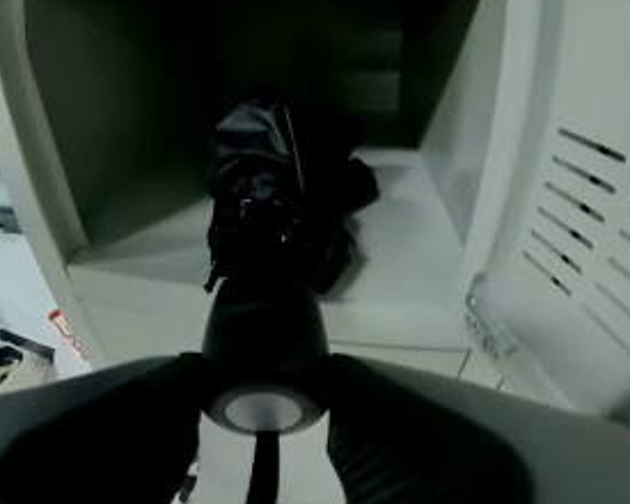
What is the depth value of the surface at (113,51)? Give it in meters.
0.238 m

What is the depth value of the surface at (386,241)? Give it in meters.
0.234 m

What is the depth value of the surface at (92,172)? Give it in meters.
0.241 m

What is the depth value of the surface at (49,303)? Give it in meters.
1.012 m

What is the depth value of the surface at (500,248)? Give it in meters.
0.153 m

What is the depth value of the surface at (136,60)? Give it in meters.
0.274 m

